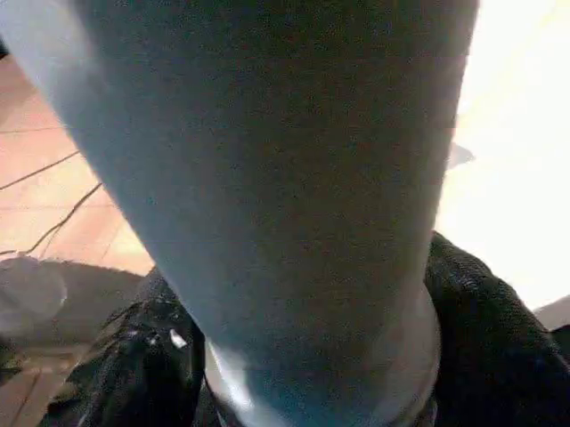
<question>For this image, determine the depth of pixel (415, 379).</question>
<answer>The camera is 7.0 cm from pixel (415, 379).</answer>
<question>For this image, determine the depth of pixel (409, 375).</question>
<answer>The camera is 6.9 cm from pixel (409, 375).</answer>
